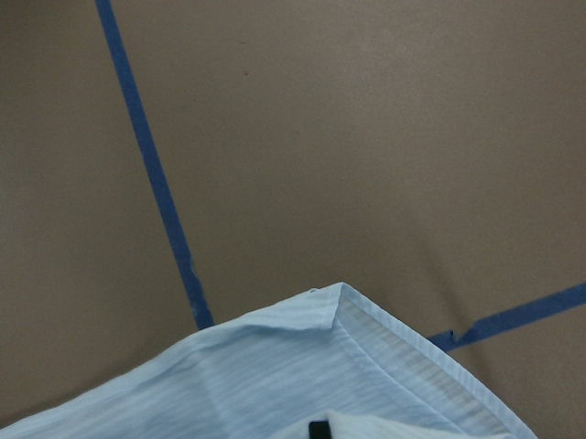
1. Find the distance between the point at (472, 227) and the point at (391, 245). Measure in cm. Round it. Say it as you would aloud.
Four centimetres.
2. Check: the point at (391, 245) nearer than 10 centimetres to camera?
No.
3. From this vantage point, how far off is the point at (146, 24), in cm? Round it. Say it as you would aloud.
Twenty-seven centimetres.
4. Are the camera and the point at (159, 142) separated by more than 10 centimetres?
Yes.
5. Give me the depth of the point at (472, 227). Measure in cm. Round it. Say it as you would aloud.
Twenty-two centimetres.
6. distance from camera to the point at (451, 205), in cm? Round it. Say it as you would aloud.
Twenty-three centimetres.
